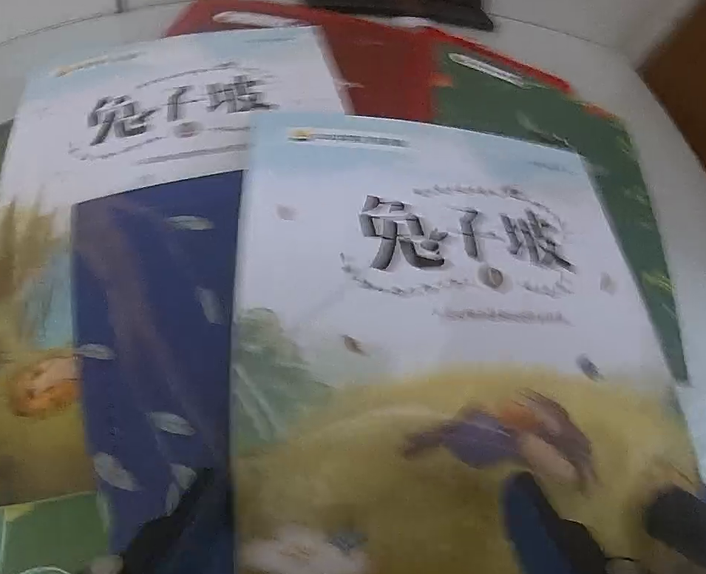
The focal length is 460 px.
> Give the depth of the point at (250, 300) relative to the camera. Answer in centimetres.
15.1 cm
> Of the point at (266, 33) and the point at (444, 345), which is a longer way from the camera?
the point at (266, 33)
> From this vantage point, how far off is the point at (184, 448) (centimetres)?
12.6 cm
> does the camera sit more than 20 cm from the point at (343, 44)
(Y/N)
Y
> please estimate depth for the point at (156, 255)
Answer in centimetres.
15.5 cm
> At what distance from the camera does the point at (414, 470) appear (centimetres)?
13.3 cm
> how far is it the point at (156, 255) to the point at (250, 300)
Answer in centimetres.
4.1 cm
